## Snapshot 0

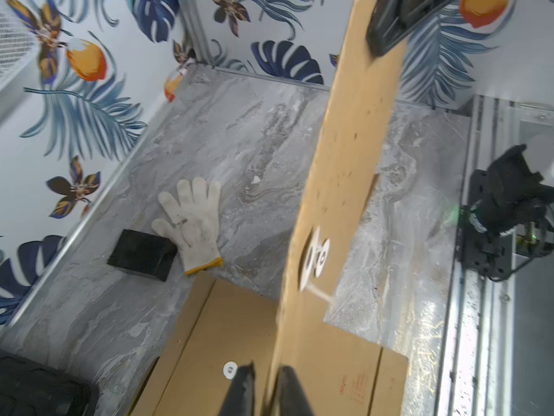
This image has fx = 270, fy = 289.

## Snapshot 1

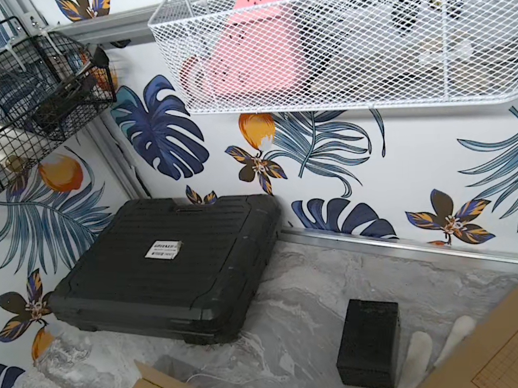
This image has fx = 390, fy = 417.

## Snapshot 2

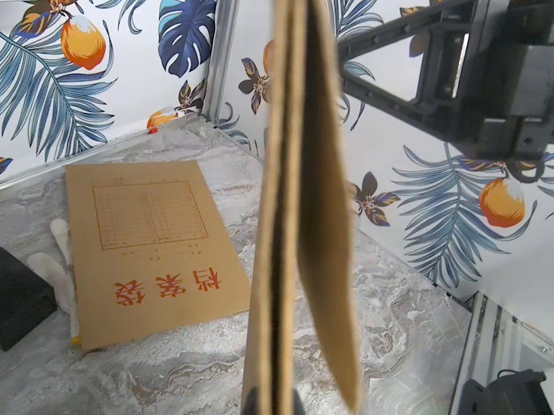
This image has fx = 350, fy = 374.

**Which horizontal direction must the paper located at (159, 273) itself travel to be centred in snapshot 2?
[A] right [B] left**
A

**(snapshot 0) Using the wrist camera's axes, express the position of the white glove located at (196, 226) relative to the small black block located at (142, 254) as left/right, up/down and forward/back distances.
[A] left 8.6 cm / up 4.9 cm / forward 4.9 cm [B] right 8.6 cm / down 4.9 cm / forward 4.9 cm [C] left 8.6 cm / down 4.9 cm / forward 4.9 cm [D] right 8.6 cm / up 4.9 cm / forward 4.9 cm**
D

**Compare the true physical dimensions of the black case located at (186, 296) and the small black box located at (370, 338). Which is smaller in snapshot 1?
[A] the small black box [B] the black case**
A

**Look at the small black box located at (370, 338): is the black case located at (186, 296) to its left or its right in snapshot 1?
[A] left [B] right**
A

